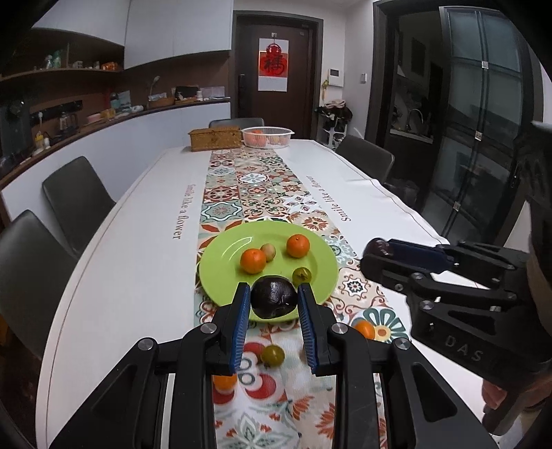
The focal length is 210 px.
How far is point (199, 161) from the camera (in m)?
0.81
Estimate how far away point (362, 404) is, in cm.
3.9
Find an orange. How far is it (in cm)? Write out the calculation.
Position in the image: (297, 245)
Edges: (298, 233), (298, 258)
Size in the image = 258 − 233 = 25 px
Real size ≈ 4.1 cm
Distance from the camera = focal length × real size / size in the image = 210 × 4.1 / 25 = 34.4 cm
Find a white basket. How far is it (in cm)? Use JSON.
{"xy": [265, 137], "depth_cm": 93.0}
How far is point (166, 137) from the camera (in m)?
1.66
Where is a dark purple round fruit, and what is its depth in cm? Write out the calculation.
Position in the image: (273, 293)
Edges: (270, 275), (276, 317)
Size in the image = √((276 − 270)² + (317 − 275)²) = 42 px
Real size ≈ 2.5 cm
Distance from the camera = focal length × real size / size in the image = 210 × 2.5 / 42 = 12.5 cm
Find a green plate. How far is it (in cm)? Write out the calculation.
Position in the image: (221, 271)
Edges: (200, 264), (336, 261)
Size in the image = √((336 − 200)² + (264 − 261)²) = 136 px
Real size ≈ 22.3 cm
Distance from the camera = focal length × real size / size in the image = 210 × 22.3 / 136 = 34.4 cm
